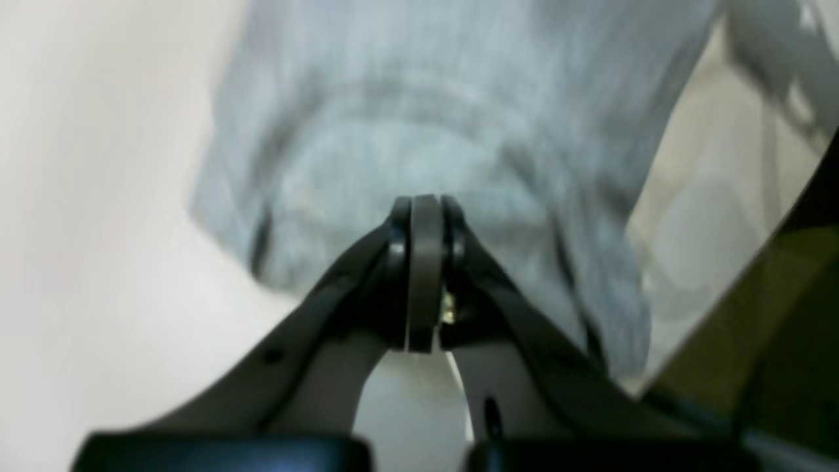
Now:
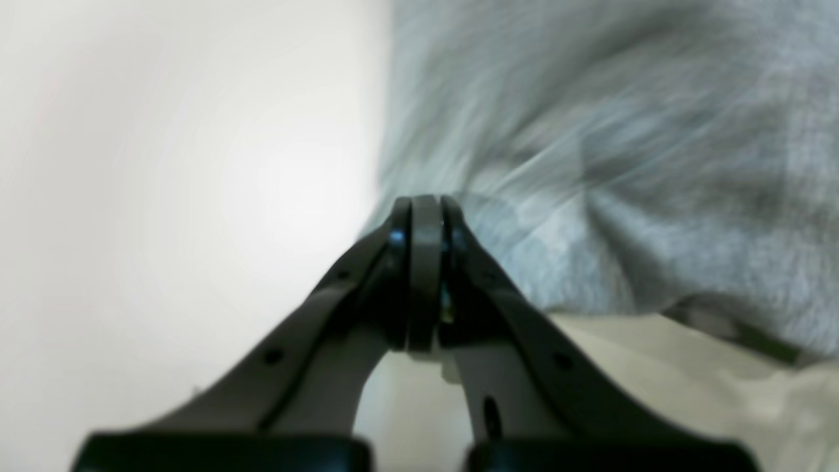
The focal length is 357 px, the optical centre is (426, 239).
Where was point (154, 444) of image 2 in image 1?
on the gripper
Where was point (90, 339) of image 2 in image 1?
out of view
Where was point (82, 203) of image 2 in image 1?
out of view
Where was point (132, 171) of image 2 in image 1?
out of view
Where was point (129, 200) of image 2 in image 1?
out of view
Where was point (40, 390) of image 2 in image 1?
out of view
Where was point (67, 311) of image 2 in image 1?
out of view
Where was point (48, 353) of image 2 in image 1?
out of view
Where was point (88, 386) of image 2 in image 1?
out of view
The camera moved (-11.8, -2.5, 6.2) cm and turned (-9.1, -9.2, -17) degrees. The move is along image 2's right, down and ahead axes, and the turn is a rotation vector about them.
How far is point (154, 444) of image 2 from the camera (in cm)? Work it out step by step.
In image 1: it moves with the camera, so can't triangulate
Depth by eye ≈ 3.8 cm
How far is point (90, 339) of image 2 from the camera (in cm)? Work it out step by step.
In image 1: out of view, so can't triangulate
Depth by eye ≈ 15.6 cm
